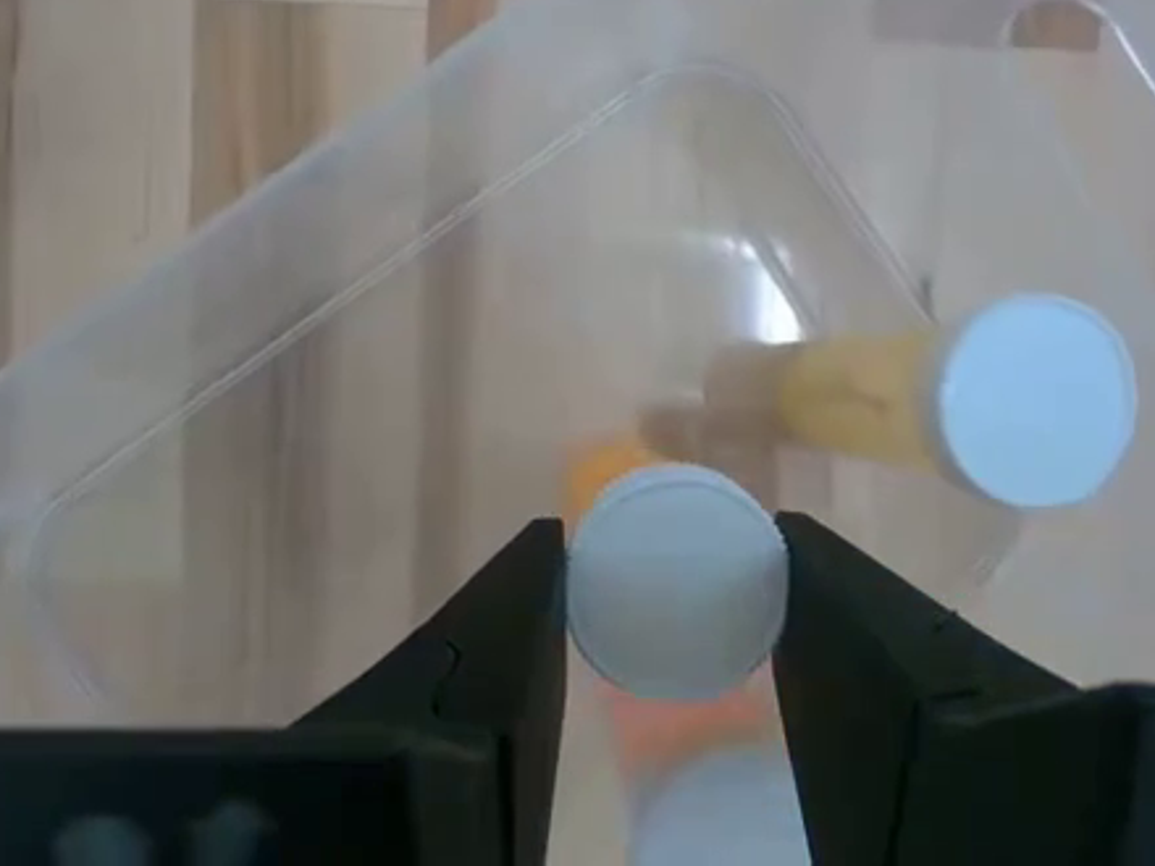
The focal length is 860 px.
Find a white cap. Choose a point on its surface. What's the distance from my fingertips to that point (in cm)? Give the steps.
Where the fingertips would meet: at (649, 544), depth ≈ 10.9 cm
White cap: at (675, 549), depth ≈ 9.4 cm
Forward = object depth - fingertip depth = 9.4 - 10.9 = -1.5 cm
Right of the fingertips ≈ 0.1 cm
Down from the fingertips ≈ -0.2 cm
Distance = sqrt(forward^2 + right^2 + down^2) = sqrt((-1.5)^2 + 0.1^2 + (-0.2)^2) = 1.5 cm
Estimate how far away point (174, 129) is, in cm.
16.0
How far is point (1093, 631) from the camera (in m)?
0.174
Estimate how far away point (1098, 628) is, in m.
0.174
